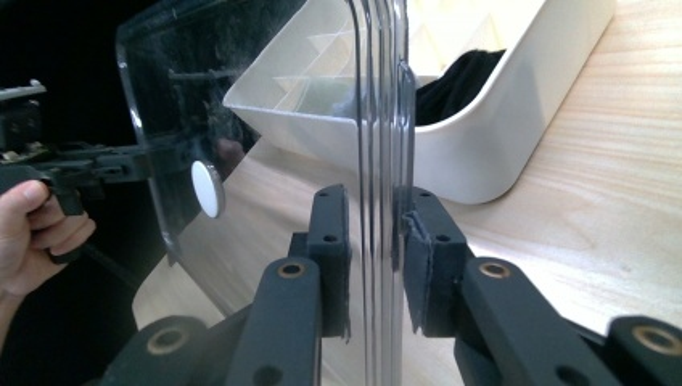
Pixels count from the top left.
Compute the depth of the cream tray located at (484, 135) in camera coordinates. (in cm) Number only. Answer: 16.5
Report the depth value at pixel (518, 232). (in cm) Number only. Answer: 18.4
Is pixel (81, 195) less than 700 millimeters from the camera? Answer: Yes.
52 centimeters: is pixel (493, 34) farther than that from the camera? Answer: No.
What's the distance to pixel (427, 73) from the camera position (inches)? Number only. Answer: 11.6
